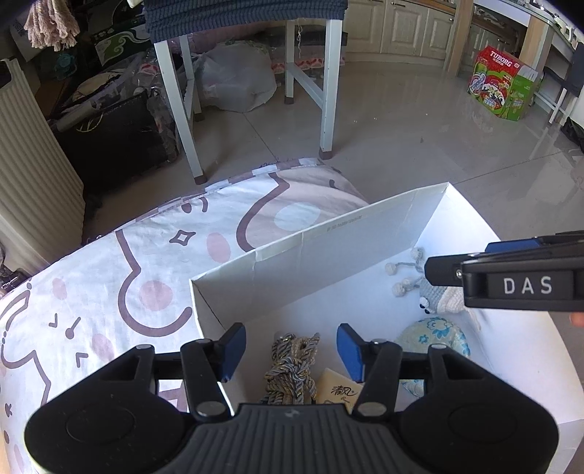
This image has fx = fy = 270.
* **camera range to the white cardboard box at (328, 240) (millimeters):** 226
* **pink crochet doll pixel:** not in view
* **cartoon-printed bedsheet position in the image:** (145, 261)
